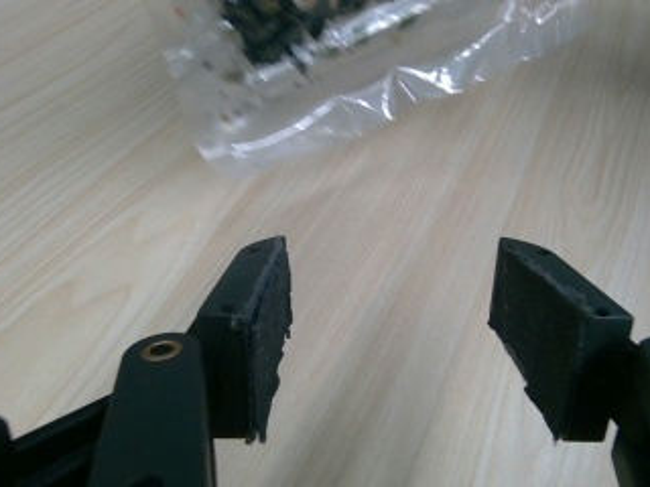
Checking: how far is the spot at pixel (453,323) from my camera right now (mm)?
Somewhere near 180 mm.

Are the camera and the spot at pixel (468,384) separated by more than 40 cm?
no

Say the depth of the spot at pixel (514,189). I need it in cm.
22.3 cm from the camera.

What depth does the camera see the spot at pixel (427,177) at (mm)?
Somewhere near 226 mm.

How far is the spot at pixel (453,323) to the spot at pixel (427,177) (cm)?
Approximately 8.2 cm.

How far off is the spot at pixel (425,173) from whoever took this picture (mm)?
Somewhere near 228 mm.

